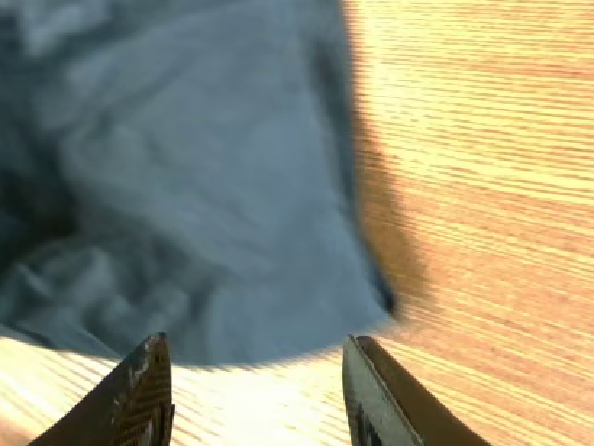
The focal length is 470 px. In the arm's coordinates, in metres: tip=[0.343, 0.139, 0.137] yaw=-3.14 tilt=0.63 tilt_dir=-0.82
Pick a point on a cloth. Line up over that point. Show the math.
Cloth: at (84, 190)
Going straight down, the gripper lands at: (404, 261)
Offset right in the image ≈ -0.220 m
Offset up in the image ≈ 0.033 m
Image right, in the arm's axes = (cos(yaw), sin(yaw)) = (cos(-3.14), sin(-3.14)) = (-1.000, -0.002)
Image up, in the arm's axes = (-sin(yaw), cos(yaw)) = (0.002, -1.000)
Move = offset right × image right + offset up × image up = -0.220 × (-1.000, -0.002) + 0.033 × (0.002, -1.000) = (0.220, -0.033) m
Goal = tip + move = (0.343, 0.139) + (0.220, -0.033) = (0.563, 0.106) m
Distance to move = √(0.220² + (-0.033)²) = 0.222 m
Already lined up (within 0.02 m)? 0.222 ≥ 0.02, so no
